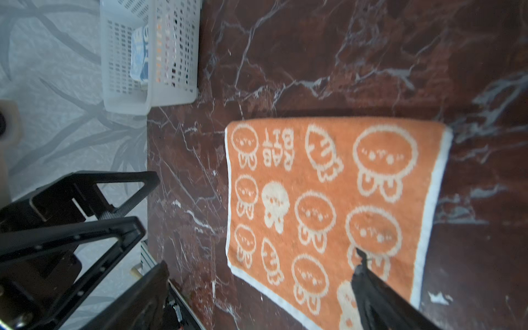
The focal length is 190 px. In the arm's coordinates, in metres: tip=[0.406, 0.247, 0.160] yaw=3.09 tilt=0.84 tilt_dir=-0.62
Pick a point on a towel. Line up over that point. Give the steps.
Towel: pixel (334, 183)
Where the gripper would land: (346, 209)
Offset right in the image ≈ -0.012 m
Offset up in the image ≈ 0.024 m
Image right, in the arm's axes = (cos(yaw), sin(yaw)) = (cos(3.09), sin(3.09)) = (-0.999, 0.052)
Image up, in the arm's axes = (-sin(yaw), cos(yaw)) = (-0.052, -0.999)
Move = offset right × image right + offset up × image up = -0.012 × (-0.999, 0.052) + 0.024 × (-0.052, -0.999) = (0.011, -0.025) m
New position = tip + move = (0.406, 0.247) + (0.011, -0.025) = (0.417, 0.222) m
Distance to move = √(0.011² + (-0.025)²) = 0.027 m
Lined up before moving (within 0.02 m)? 0.027 ≥ 0.02, so no
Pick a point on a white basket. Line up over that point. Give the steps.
White basket: pixel (171, 17)
Where the gripper would land: (346, 209)
Offset right in the image ≈ -0.250 m
Offset up in the image ≈ 0.263 m
Image right, in the arm's axes = (cos(yaw), sin(yaw)) = (cos(3.09), sin(3.09)) = (-0.999, 0.052)
Image up, in the arm's axes = (-sin(yaw), cos(yaw)) = (-0.052, -0.999)
Move = offset right × image right + offset up × image up = -0.250 × (-0.999, 0.052) + 0.263 × (-0.052, -0.999) = (0.236, -0.276) m
New position = tip + move = (0.406, 0.247) + (0.236, -0.276) = (0.642, -0.029) m
Distance to move = √(0.236² + (-0.276)²) = 0.363 m
Lined up before moving (within 0.02 m)? 0.363 ≥ 0.02, so no
